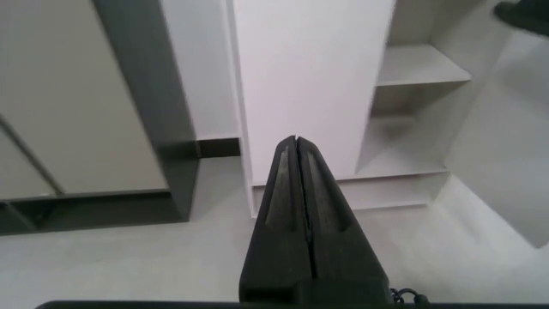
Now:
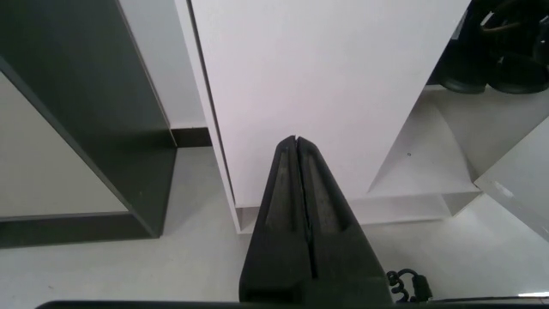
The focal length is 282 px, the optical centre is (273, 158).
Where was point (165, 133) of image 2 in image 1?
[191, 144]
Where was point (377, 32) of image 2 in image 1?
[338, 35]
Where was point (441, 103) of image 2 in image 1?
[412, 110]
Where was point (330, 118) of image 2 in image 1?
[317, 98]
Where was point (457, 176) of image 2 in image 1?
[428, 160]
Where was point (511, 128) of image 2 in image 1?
[457, 114]
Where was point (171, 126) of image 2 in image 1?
[197, 138]
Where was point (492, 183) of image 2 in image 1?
[453, 159]
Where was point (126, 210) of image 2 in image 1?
[166, 190]
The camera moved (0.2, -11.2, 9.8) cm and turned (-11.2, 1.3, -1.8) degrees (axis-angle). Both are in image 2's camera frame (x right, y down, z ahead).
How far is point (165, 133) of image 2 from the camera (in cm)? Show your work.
In image 1: (191, 144)
Lens distortion: small
With the camera's turn undone = (191, 144) rotated by (11.2, -1.3, 1.8) degrees = (183, 84)
Shift in y = 84 - 133 = -49 px
Pixels from centre = 84 - 158 = -74 px
Depth = (focal length * move down - pixels from centre * move ahead) / shift = (282 * (-11.2) - (-74) * 9.8) / (-49) = (-3158.4 - (-725.2)) / (-49) = -2433.2 / (-49) = 49.7 cm
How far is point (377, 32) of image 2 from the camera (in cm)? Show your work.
In image 1: (338, 35)
Lens distortion: small
With the camera's turn undone = (338, 35) rotated by (11.2, -1.3, 1.8) degrees = (343, -34)
Shift in y = -34 - 32 = -66 px
Pixels from centre = -34 - 158 = -192 px
Depth = (focal length * move down - pixels from centre * move ahead) / shift = (282 * (-11.2) - (-192) * 9.8) / (-66) = (-3158.4 - (-1881.6)) / (-66) = -1276.8 / (-66) = 19.3 cm
